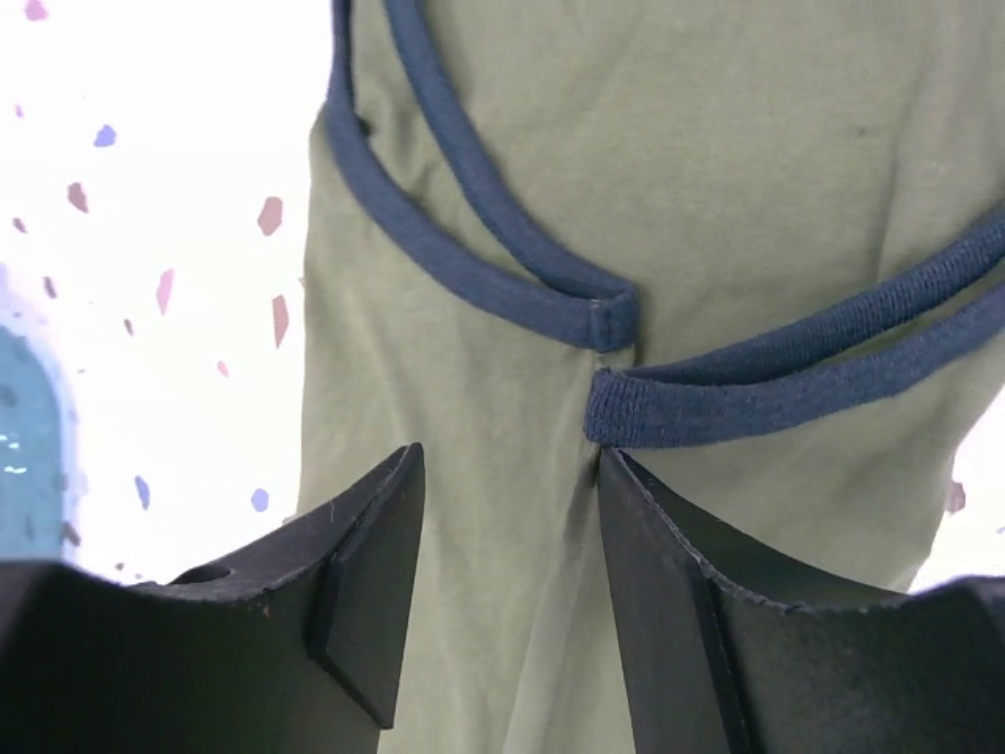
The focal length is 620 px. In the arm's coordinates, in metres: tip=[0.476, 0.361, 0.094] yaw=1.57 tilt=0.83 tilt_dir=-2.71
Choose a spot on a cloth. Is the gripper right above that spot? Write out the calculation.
Cloth: at (573, 197)
Spot straight below the gripper: (595, 412)
Offset right in the image ≈ -0.009 m
Offset up in the image ≈ 0.072 m
Image right, in the arm's axes = (cos(yaw), sin(yaw)) = (cos(1.57), sin(1.57)) = (0.001, 1.000)
Image up, in the arm's axes = (-sin(yaw), cos(yaw)) = (-1.000, 0.001)
Move = offset right · image right + offset up · image up = -0.009 · (0.001, 1.000) + 0.072 · (-1.000, 0.001) = (-0.072, -0.009) m
New position = tip + move = (0.476, 0.361) + (-0.072, -0.009) = (0.404, 0.352) m
Distance to move = √((-0.072)² + (-0.009)²) = 0.073 m
Lined up (within 0.02 m)? 0.073 ≥ 0.02, so no
